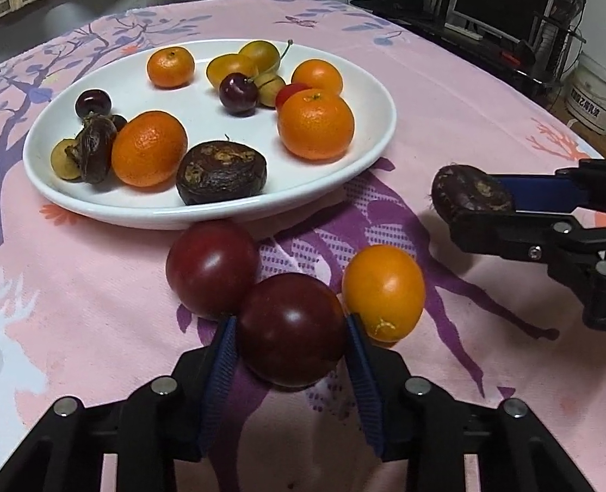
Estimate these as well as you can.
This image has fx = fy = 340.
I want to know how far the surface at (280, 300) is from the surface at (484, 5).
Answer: about 155.3 centimeters
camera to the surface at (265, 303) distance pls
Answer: about 10.5 centimeters
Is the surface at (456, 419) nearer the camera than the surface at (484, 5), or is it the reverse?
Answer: the surface at (456, 419)
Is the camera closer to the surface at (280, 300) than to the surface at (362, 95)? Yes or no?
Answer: yes
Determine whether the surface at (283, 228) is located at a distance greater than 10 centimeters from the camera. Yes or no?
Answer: yes
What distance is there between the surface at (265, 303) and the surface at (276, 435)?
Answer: about 5.1 centimeters
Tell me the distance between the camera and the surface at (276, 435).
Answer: about 10.8 centimeters
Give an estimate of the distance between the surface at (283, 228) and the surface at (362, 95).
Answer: about 13.6 centimeters
